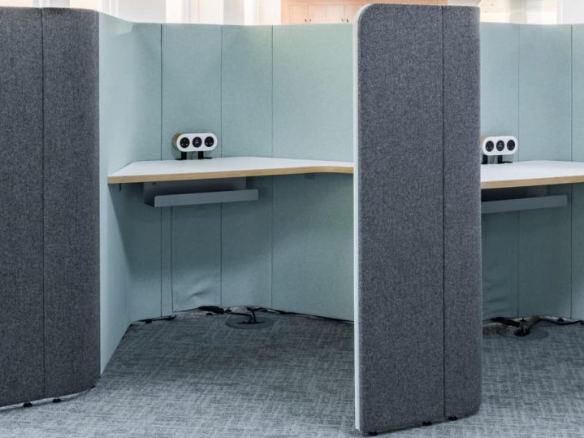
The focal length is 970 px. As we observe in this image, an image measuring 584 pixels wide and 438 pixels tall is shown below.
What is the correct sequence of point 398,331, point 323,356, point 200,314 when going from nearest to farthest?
point 398,331
point 323,356
point 200,314

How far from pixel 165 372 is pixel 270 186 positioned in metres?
1.13

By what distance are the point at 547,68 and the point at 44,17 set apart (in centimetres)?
221

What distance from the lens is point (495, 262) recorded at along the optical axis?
14.1ft

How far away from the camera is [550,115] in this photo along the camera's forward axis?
4239 mm

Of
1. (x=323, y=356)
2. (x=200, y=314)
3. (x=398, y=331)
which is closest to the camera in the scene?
(x=398, y=331)

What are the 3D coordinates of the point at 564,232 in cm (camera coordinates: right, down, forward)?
(121, 6, 429)

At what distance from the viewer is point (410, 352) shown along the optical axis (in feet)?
9.64

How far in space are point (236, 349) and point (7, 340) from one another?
109 cm

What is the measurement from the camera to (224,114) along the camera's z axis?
14.0 feet

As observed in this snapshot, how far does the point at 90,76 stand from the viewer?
3198 mm

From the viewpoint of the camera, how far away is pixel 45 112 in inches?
122

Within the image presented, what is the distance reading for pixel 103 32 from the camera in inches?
132

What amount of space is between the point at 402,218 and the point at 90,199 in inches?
41.6

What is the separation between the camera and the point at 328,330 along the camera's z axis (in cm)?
430

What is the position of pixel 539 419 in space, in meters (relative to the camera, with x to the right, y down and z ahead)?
(0.78, 0.63, 3.04)

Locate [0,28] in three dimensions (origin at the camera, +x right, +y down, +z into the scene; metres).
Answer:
(-0.89, -0.58, 2.99)

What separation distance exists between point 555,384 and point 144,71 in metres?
2.07

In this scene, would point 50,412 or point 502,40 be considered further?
point 502,40

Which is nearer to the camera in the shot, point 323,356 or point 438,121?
point 438,121

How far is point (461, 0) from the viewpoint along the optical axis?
68.1ft

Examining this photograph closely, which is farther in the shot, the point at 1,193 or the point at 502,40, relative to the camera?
the point at 502,40

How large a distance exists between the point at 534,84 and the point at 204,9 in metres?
11.2
